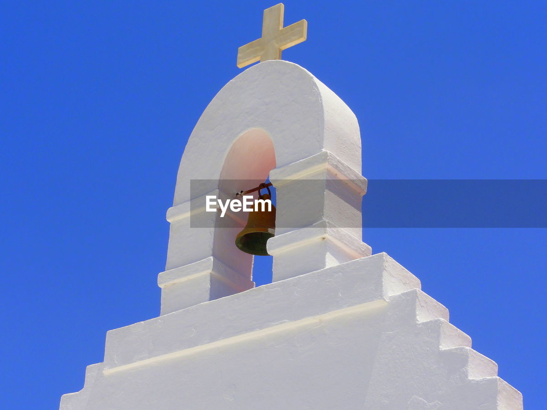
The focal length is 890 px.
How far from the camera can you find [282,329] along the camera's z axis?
4524 millimetres

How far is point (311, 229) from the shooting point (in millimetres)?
4785

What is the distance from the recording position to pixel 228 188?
5509 millimetres

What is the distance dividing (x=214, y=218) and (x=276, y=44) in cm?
124

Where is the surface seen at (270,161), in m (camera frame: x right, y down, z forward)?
(-0.02, -0.28, 5.70)

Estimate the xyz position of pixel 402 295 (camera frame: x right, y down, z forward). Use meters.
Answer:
(0.60, 0.42, 4.15)

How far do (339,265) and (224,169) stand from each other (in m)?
1.37

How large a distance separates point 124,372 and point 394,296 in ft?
5.95

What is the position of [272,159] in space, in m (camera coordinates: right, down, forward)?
(0.00, -0.29, 5.69)

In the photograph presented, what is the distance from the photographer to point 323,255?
15.3ft

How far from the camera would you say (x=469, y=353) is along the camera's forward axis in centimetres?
381

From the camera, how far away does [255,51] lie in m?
5.85

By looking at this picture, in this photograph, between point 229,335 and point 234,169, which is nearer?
point 229,335

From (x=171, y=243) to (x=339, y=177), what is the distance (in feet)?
4.06

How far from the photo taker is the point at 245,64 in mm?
5886

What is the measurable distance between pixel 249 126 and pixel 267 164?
13.0 inches

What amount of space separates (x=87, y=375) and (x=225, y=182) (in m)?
1.43

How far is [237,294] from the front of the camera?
4795 millimetres

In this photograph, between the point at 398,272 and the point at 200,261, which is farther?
the point at 200,261

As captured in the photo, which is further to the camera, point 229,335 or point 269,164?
point 269,164

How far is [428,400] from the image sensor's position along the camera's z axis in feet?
12.6
